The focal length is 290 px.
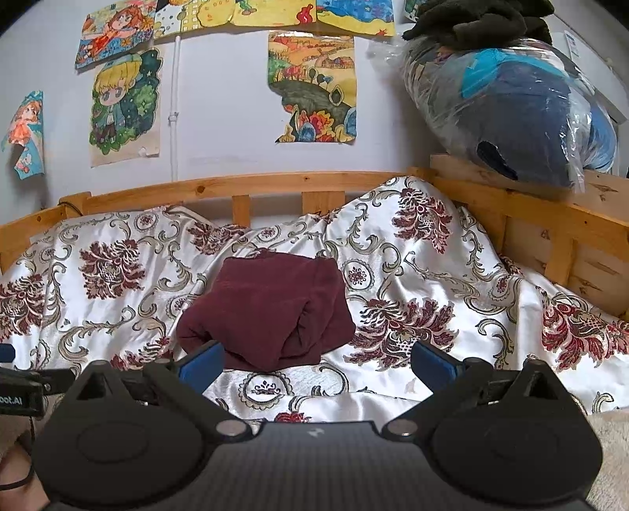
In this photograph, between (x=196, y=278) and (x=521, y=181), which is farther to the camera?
(x=196, y=278)

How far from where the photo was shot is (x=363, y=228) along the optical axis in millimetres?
641

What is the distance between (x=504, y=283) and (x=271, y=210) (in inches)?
24.11

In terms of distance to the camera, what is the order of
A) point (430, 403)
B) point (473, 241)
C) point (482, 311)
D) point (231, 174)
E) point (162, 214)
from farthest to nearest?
point (231, 174)
point (162, 214)
point (473, 241)
point (482, 311)
point (430, 403)

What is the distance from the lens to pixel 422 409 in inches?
2.44

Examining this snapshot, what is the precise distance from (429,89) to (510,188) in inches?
12.01

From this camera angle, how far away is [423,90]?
594 mm

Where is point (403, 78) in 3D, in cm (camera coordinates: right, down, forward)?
(24.9, -56.5, 68.1)

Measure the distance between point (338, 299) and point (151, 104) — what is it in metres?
0.787

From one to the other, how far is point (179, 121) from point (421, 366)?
87.7 centimetres

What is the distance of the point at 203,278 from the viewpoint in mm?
564

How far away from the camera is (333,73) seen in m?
0.718

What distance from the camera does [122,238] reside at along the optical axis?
1.847ft

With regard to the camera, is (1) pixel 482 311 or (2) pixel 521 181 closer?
(1) pixel 482 311

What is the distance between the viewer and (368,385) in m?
0.320

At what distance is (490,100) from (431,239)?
0.311 meters

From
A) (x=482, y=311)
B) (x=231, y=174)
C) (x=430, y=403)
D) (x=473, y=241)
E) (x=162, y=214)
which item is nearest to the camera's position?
(x=430, y=403)

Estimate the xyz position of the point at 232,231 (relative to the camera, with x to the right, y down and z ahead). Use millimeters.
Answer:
(-215, -107, 716)

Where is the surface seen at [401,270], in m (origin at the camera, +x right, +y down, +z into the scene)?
(0.147, -0.007, 0.500)

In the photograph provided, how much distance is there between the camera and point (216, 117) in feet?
2.352

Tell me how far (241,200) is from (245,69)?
0.401 m

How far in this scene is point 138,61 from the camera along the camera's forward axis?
1.936ft
